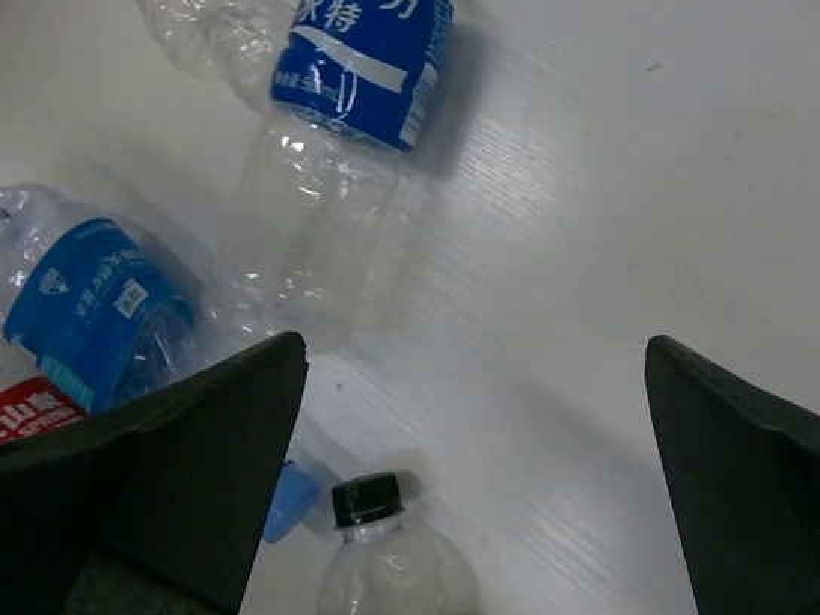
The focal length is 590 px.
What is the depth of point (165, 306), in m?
0.285
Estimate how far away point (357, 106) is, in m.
0.235
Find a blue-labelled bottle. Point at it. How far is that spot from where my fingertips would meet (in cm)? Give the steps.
Where the fingertips would meet: at (472, 347), depth ≈ 14.9 cm
Blue-labelled bottle: at (101, 321), depth ≈ 27.7 cm
Forward = object depth − fingertip depth = 27.7 − 14.9 = 12.8 cm
Right of the fingertips ≈ -18.0 cm
Down from the fingertips ≈ 0.5 cm
Straight-line distance = √(forward² + right² + down²) = √(12.8² + (-18.0)² + 0.5²) = 22.1 cm
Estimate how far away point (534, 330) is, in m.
0.269
